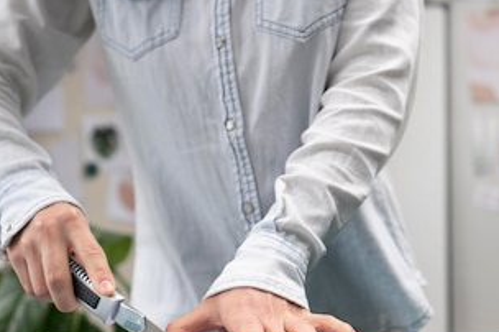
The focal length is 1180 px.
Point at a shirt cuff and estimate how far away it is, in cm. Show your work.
Pixel: (266, 268)
Endpoints: (224, 268), (306, 270)
Apparent size = √((306 − 224)² + (270 − 268)²) = 82 px
True size ≈ 8.9 cm
Depth = focal length × true size / apparent size = 1180 × 8.9 / 82 = 128.1 cm
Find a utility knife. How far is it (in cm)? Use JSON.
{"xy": [117, 311], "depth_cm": 118.3}
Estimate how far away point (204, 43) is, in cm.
151.1
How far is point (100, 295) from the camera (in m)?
1.21
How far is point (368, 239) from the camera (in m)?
1.55
